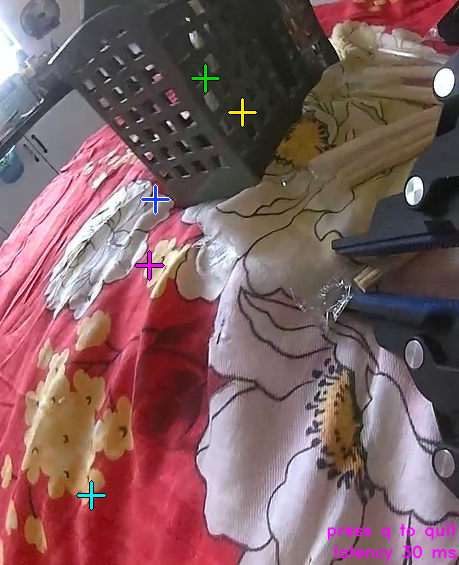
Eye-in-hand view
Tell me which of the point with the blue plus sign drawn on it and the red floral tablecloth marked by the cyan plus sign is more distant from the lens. The point with the blue plus sign drawn on it.
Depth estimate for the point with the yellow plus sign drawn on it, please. 159 mm.
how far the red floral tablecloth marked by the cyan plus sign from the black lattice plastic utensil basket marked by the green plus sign 180 mm.
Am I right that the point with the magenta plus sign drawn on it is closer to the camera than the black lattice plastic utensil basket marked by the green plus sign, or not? No.
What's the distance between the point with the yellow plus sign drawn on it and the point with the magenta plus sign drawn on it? 90 mm.
